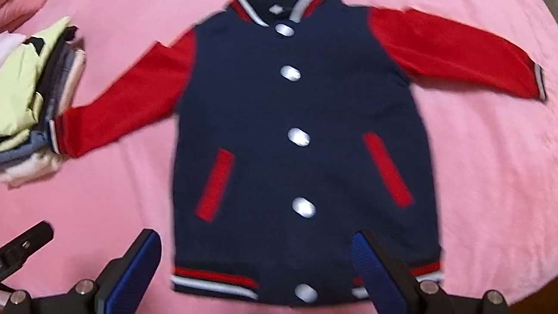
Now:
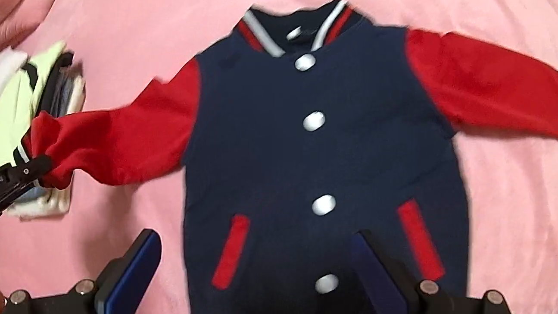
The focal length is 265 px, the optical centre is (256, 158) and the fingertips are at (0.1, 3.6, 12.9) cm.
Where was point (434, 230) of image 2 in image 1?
[399, 162]
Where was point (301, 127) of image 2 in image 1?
[280, 79]
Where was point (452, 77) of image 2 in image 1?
[409, 41]
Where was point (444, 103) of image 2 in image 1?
[400, 59]
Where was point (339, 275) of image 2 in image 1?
[316, 205]
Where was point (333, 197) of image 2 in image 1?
[307, 133]
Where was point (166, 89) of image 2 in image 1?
[166, 51]
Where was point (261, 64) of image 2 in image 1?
[249, 32]
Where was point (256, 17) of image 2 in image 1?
out of view
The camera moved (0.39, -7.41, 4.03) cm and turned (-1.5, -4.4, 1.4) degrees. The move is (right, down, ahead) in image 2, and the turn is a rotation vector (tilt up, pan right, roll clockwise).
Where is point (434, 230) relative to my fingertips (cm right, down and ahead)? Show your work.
In image 1: (399, 162)
Lens distortion: too large to triangulate
Depth by eye ≈ 19.6 cm
Right of the camera ≈ 16.4 cm
Down from the camera ≈ 6.6 cm
From the fingertips = (right, down, depth) - fingertips = (16.4, 6.6, 19.6) - (0.1, 3.6, 12.9) = (16.3, 3.0, 6.7) cm
Between the fingers? no
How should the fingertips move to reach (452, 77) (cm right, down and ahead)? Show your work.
In image 1: (409, 41)
Lens distortion: too large to triangulate
Depth by eye ≈ 20.9 cm
Right of the camera ≈ 20.3 cm
Down from the camera ≈ -8.4 cm
From the fingertips = (right, down, depth) - fingertips = (20.3, -8.4, 20.9) - (0.1, 3.6, 12.9) = (20.2, -12.0, 8.0) cm
Between the fingers? no
